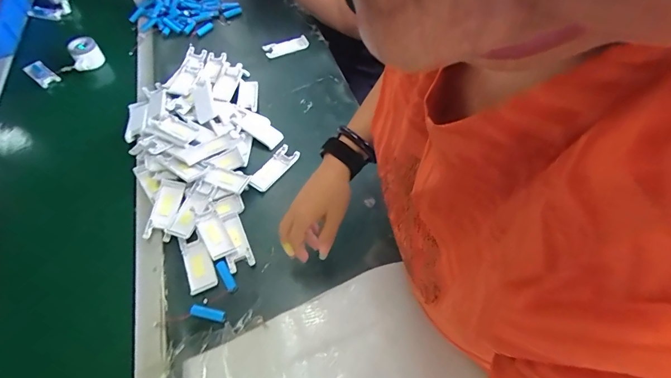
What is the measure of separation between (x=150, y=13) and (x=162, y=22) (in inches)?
2.38

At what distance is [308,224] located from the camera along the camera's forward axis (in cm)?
48.0

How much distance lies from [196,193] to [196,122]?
6.78 inches

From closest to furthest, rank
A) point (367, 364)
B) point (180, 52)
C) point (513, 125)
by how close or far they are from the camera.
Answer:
point (513, 125) < point (367, 364) < point (180, 52)

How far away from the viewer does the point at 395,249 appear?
546 millimetres

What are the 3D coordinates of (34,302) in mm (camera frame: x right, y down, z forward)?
(-607, 228, 742)

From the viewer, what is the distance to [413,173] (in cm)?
32.2

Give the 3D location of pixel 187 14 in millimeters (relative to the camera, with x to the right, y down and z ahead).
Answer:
(-385, -452, 956)

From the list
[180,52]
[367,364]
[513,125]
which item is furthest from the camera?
[180,52]

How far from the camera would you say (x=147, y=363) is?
0.476 metres

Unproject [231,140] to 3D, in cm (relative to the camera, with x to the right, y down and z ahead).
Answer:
(-19.1, -9.0, 67.5)

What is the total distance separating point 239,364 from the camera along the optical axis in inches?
18.46

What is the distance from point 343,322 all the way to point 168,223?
326 mm

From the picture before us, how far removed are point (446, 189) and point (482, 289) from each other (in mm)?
76

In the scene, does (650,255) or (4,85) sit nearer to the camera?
(650,255)

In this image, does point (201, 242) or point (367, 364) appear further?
point (201, 242)

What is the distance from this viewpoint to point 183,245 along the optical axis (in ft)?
1.896

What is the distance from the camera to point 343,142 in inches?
19.01

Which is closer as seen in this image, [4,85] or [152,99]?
[152,99]

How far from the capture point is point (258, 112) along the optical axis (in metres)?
0.746

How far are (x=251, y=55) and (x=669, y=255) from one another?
87.4 cm

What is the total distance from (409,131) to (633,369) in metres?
0.227

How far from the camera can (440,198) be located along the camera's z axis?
261 mm
